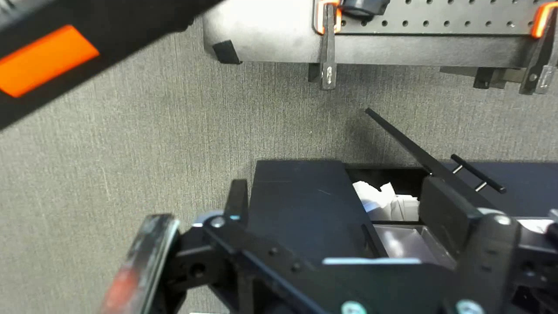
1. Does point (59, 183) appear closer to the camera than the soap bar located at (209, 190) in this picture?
I'd need a view that shows the soap bar, and this one doesn't.
2. Locate a black beam with one point.
(126, 26)
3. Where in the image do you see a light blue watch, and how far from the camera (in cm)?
I don't see a light blue watch.
